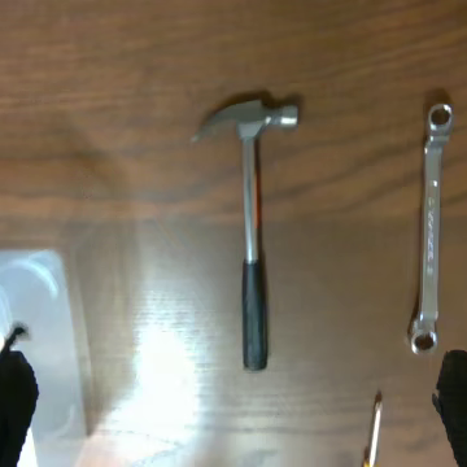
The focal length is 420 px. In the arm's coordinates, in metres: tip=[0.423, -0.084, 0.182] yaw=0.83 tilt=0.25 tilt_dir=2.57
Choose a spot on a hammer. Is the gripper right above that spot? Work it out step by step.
Hammer: at (254, 117)
Going straight down, the gripper lands at: (246, 232)
Error right in the picture: about 0.005 m
Error up in the picture: about 0.073 m
Picture right, in the arm's axes = (cos(yaw), sin(yaw)) = (cos(0.83), sin(0.83)) = (0.675, 0.738)
Picture up, in the arm's axes = (-sin(yaw), cos(yaw)) = (-0.738, 0.675)
Move = error right * picture right + error up * picture up = 0.005 * (0.675, 0.738) + 0.073 * (-0.738, 0.675) = (-0.050, 0.053) m
Goal = tip + move = (0.423, -0.084) + (-0.050, 0.053) = (0.373, -0.031) m
Distance to move = sqrt((-0.050)^2 + 0.053^2) = 0.073 m
Lined up (within 0.02 m)? 0.073 >= 0.02, so no
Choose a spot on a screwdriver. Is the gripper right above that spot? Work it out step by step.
Screwdriver: at (379, 400)
Going straight down, the gripper lands at: (246, 232)
Error right in the picture: about 0.099 m
Error up in the picture: about -0.125 m
Picture right, in the arm's axes = (cos(yaw), sin(yaw)) = (cos(0.83), sin(0.83)) = (0.675, 0.738)
Picture up, in the arm's axes = (-sin(yaw), cos(yaw)) = (-0.738, 0.675)
Move = error right * picture right + error up * picture up = 0.099 * (0.675, 0.738) + (-0.125) * (-0.738, 0.675) = (0.159, -0.011) m
Goal = tip + move = (0.423, -0.084) + (0.159, -0.011) = (0.582, -0.095) m
Distance to move = sqrt(0.159^2 + (-0.011)^2) = 0.159 m
Lined up (within 0.02 m)? 0.159 >= 0.02, so no
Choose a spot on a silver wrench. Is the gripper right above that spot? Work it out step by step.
Silver wrench: at (439, 118)
Going straight down, the gripper lands at: (246, 232)
Error right in the picture: about 0.119 m
Error up in the picture: about 0.074 m
Picture right, in the arm's axes = (cos(yaw), sin(yaw)) = (cos(0.83), sin(0.83)) = (0.675, 0.738)
Picture up, in the arm's axes = (-sin(yaw), cos(yaw)) = (-0.738, 0.675)
Move = error right * picture right + error up * picture up = 0.119 * (0.675, 0.738) + 0.074 * (-0.738, 0.675) = (0.026, 0.138) m
Goal = tip + move = (0.423, -0.084) + (0.026, 0.138) = (0.449, 0.054) m
Distance to move = sqrt(0.026^2 + 0.138^2) = 0.140 m
Lined up (within 0.02 m)? 0.140 >= 0.02, so no
